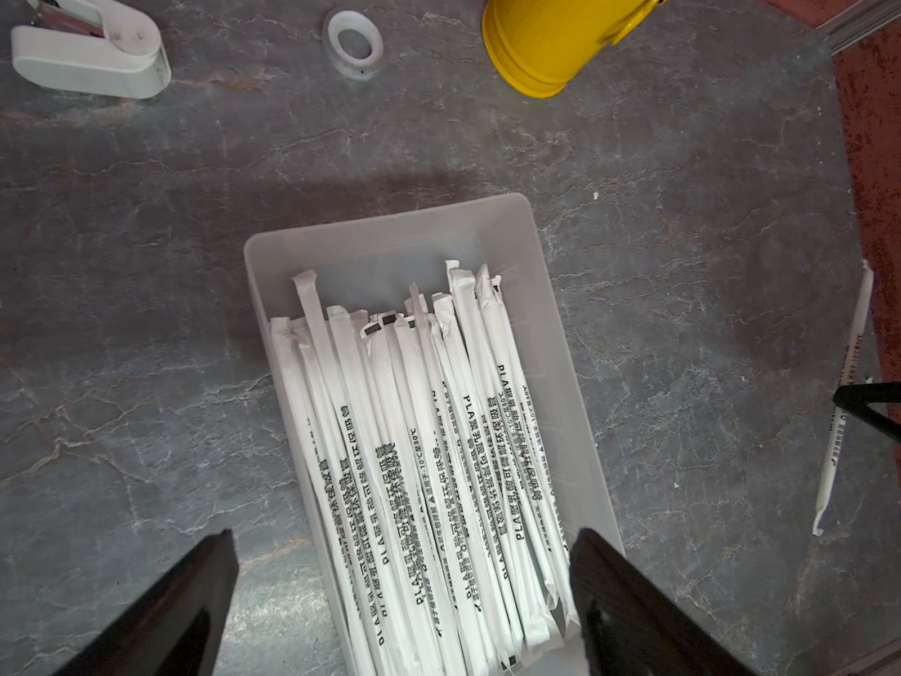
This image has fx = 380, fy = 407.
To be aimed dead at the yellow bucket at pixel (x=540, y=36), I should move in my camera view up.
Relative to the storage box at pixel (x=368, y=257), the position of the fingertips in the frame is lower.
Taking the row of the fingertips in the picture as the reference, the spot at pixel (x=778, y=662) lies below it.
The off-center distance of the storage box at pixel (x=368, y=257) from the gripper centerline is 21 mm left.
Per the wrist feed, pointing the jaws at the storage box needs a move up.
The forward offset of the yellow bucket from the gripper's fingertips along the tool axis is 283 mm.
